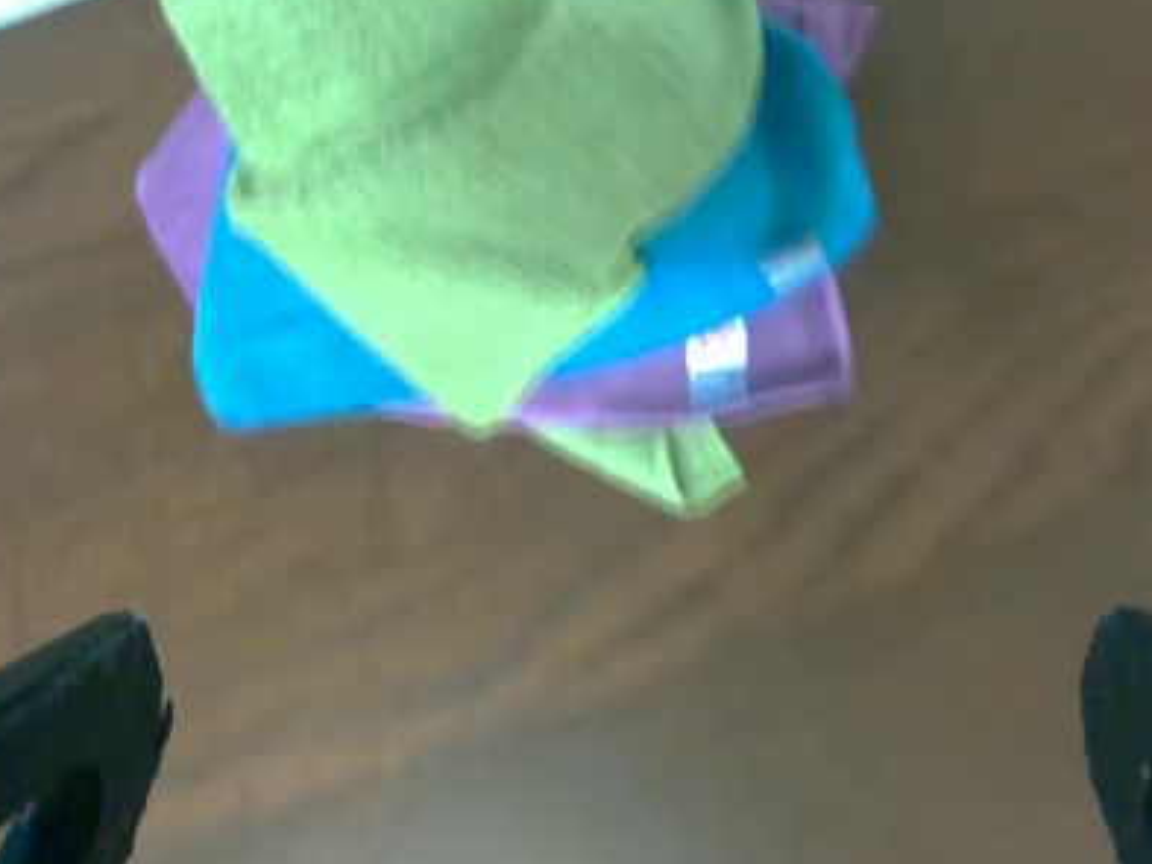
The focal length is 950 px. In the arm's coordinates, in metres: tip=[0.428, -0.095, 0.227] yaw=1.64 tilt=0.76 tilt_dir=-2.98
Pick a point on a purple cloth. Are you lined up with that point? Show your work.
Purple cloth: at (801, 373)
Going straight down, the gripper lands at: (675, 675)
Error right in the picture ~ 0.046 m
Error up in the picture ~ 0.099 m
Picture right, in the arm's axes = (cos(yaw), sin(yaw)) = (cos(1.64), sin(1.64)) = (-0.069, 0.998)
Picture up, in the arm's axes = (-sin(yaw), cos(yaw)) = (-0.998, -0.069)
Move = error right * picture right + error up * picture up = 0.046 * (-0.069, 0.998) + 0.099 * (-0.998, -0.069) = (-0.102, 0.039) m
Goal = tip + move = (0.428, -0.095) + (-0.102, 0.039) = (0.326, -0.056) m
Distance to move = sqrt((-0.102)**2 + 0.039**2) = 0.109 m
Lined up (within 0.02 m)? 0.109 >= 0.02, so no
